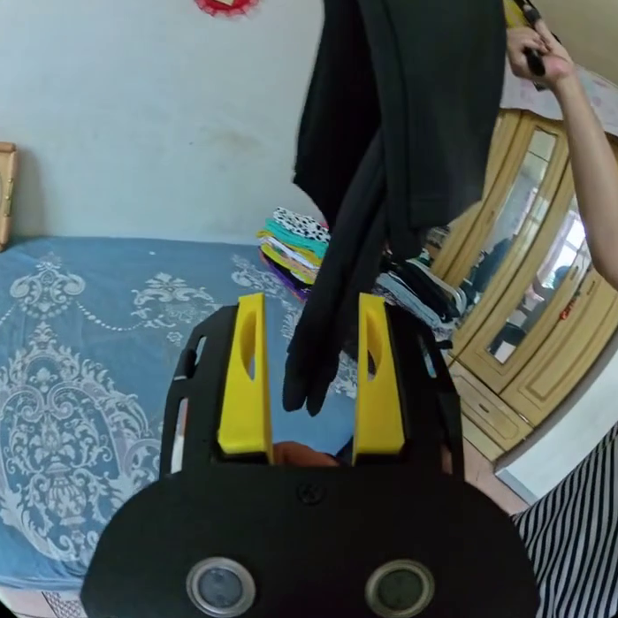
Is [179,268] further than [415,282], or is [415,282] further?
[415,282]

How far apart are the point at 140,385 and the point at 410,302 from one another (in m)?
1.040

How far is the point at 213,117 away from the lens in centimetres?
76.0

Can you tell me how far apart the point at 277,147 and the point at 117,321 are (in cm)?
99.5

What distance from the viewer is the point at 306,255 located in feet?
3.059

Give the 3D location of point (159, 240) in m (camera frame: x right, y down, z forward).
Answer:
(-0.632, -0.289, 0.914)

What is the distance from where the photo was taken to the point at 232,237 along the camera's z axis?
1.178 meters

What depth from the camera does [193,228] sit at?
100.8cm

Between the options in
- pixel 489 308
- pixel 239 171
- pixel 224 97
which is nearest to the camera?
pixel 224 97

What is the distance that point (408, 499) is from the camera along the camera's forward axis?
0.045m

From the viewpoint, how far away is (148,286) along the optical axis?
660 mm

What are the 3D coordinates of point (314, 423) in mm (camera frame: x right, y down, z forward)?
(11, 254, 516)

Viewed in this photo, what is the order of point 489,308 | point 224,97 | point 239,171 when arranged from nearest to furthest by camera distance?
point 224,97
point 239,171
point 489,308

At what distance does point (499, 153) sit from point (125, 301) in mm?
1978

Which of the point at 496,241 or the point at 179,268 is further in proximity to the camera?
the point at 496,241

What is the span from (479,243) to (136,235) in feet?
5.962

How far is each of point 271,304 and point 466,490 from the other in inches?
33.24

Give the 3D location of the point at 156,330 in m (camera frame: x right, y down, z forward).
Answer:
(-0.379, 0.054, 0.551)

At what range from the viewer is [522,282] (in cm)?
113.3

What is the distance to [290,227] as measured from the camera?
38.25 inches

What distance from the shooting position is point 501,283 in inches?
48.01

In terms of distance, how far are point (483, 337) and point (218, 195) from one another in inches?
66.93
